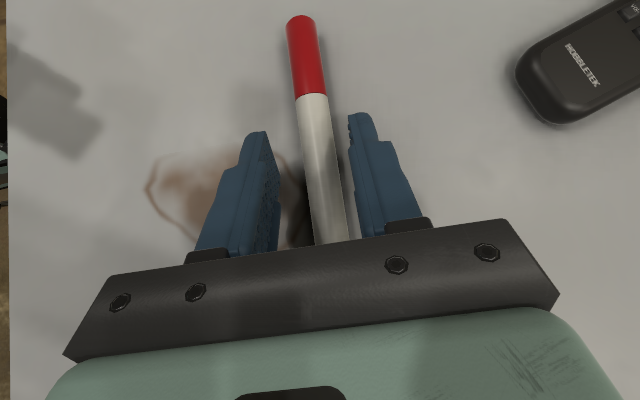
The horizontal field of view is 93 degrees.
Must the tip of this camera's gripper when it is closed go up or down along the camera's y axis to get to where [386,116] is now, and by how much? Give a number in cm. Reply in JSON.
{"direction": "up", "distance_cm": 2.1}

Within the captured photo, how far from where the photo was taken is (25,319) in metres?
0.175

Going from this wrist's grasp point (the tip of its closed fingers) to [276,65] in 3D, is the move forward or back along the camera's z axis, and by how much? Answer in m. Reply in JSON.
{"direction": "forward", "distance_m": 0.030}

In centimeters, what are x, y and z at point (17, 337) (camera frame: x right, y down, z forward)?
(-17.4, 7.9, 17.4)

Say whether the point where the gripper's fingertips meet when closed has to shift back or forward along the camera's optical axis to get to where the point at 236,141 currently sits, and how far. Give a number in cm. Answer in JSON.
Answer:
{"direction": "forward", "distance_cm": 2.6}

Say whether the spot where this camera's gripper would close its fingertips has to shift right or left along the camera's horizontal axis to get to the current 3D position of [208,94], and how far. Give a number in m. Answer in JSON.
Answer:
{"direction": "left", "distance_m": 0.063}

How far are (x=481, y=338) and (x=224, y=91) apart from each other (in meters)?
0.180

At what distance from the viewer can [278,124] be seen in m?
0.177

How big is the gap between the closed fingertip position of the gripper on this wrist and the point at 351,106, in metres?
0.043

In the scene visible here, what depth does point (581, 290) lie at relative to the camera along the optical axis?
15.3cm

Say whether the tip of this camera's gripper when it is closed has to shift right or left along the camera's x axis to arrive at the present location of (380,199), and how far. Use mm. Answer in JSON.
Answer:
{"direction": "right", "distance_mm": 22}

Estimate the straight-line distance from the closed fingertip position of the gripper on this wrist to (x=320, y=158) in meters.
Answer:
0.007

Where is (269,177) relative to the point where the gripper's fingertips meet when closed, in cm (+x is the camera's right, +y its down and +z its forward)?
(-1.8, 1.6, -1.6)

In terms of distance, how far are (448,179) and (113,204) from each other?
193 millimetres

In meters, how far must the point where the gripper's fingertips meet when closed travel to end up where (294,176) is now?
0.027

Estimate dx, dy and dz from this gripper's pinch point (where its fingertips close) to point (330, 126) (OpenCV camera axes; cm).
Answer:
(1.0, -1.3, 1.0)

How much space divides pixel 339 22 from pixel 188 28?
0.309 ft

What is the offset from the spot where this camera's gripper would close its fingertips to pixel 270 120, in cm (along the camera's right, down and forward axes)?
(-2.5, -2.0, 2.6)

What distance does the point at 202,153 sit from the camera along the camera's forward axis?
0.179 metres

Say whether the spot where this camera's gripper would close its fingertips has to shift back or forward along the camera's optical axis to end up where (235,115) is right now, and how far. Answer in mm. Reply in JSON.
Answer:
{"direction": "forward", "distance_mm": 28}
